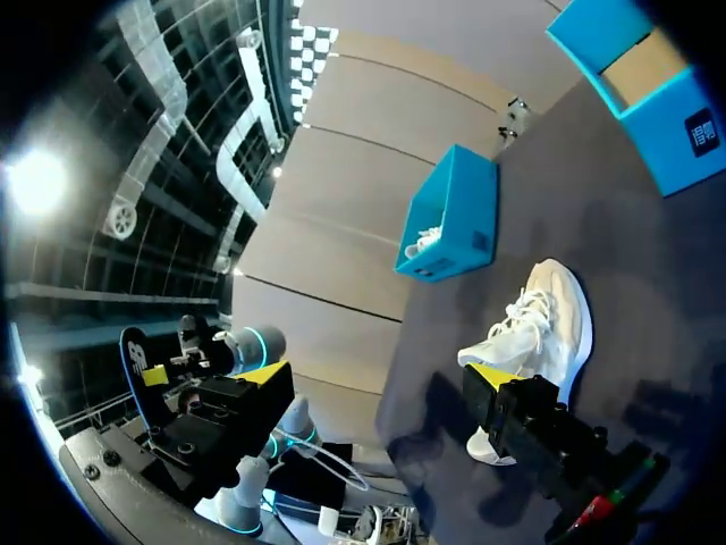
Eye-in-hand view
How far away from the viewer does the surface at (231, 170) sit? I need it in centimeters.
About 503.7 cm
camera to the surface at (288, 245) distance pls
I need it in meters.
About 1.801 m
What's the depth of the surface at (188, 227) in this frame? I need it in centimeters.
About 466.6 cm
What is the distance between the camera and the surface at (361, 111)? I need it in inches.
About 68.5 in
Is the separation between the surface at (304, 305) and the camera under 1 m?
No
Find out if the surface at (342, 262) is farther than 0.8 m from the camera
Yes
